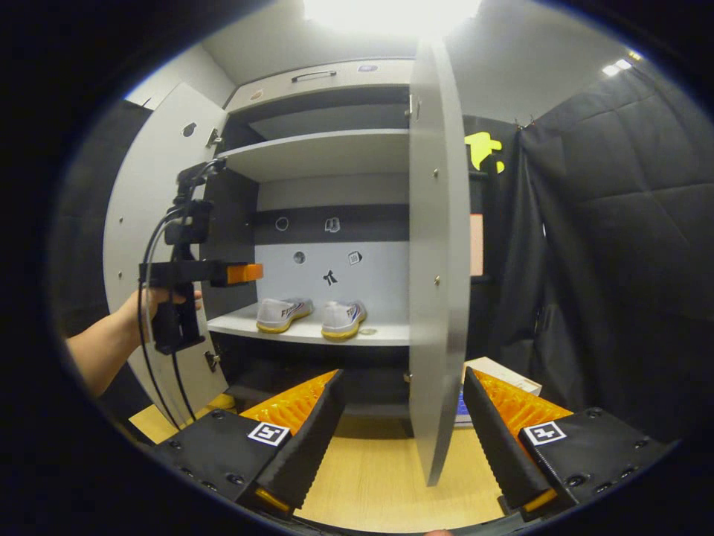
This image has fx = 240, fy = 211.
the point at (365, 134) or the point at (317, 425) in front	the point at (317, 425)
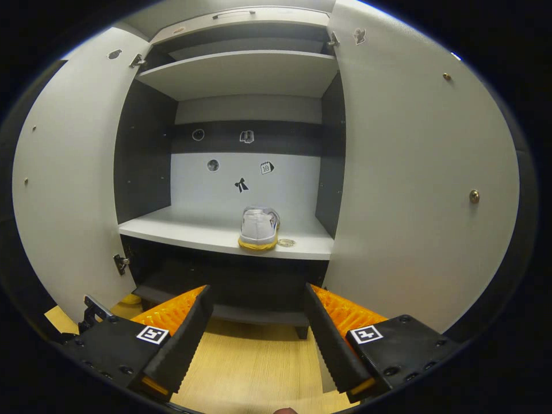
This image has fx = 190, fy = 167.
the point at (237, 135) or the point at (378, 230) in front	the point at (378, 230)
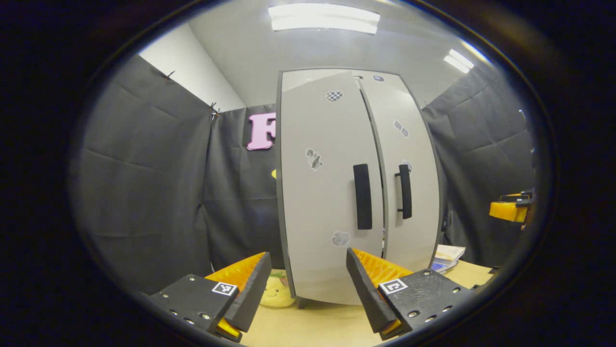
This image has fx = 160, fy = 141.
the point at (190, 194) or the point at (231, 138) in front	the point at (190, 194)
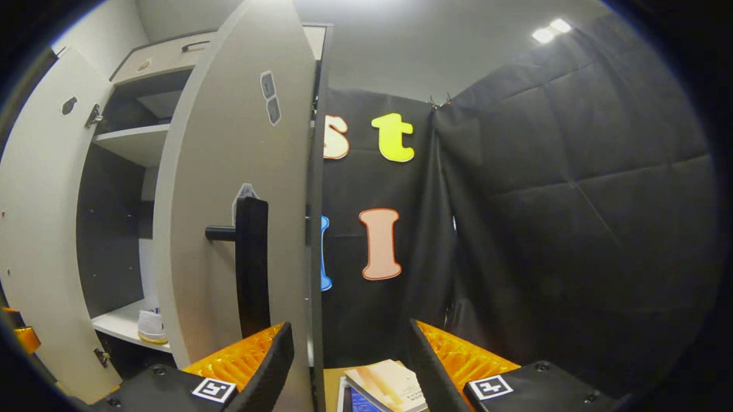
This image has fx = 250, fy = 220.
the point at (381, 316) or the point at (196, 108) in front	the point at (196, 108)
